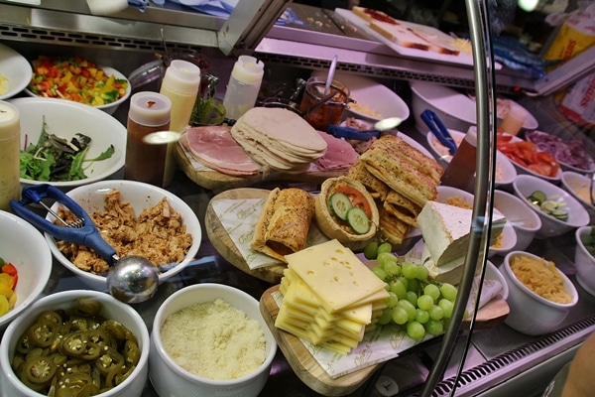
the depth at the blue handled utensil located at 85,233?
100.0 cm
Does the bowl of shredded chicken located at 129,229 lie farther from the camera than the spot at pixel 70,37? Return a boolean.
False
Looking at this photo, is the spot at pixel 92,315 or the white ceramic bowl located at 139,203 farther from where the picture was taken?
The white ceramic bowl located at 139,203
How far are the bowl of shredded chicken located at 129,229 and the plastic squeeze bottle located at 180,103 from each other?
26.1 cm
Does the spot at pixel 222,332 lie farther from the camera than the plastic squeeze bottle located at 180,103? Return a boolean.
False
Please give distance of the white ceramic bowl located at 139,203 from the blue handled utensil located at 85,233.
13.7 cm
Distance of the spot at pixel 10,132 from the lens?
99.8 cm
